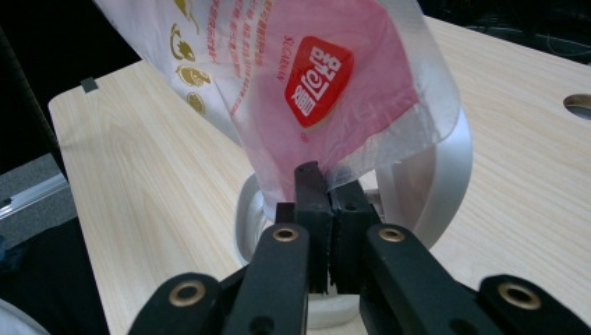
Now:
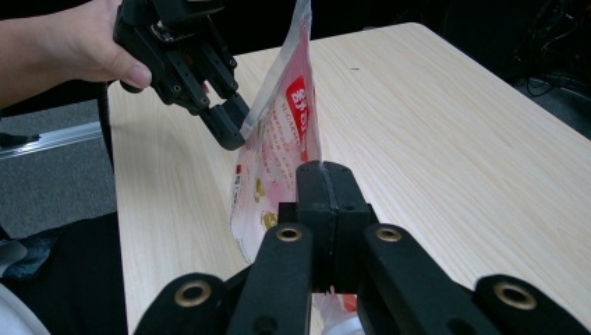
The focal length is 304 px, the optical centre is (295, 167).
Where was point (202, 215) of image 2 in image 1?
[151, 174]
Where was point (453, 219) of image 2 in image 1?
hidden
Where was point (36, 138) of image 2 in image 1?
[8, 202]
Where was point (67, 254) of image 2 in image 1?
[39, 254]
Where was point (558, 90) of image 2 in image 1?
[491, 30]
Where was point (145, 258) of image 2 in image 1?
[103, 219]
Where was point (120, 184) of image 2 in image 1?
[72, 172]
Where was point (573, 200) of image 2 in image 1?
[476, 79]
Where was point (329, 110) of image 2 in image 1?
hidden
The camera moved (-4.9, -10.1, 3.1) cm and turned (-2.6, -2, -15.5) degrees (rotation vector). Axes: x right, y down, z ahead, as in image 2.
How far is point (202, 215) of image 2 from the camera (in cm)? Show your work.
Same point in image 1: (151, 174)
Lens distortion: small
With the camera's turn undone = (151, 174) rotated by (2.6, 2, 15.5) degrees = (168, 124)
Disparity in y = 124 − 215 = -91 px
Pixels from centre = 124 − 167 = -43 px
Depth = (focal length × move down − pixels from centre × move ahead) / disparity = (304 × (-10.1) − (-43) × 3.1) / (-91) = (-3070.4 − (-133.3)) / (-91) = -2937.1 / (-91) = 32.3 cm
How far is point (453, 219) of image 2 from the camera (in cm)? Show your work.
Same point in image 1: hidden, so can't triangulate
Estimated depth ≈ 32.9 cm
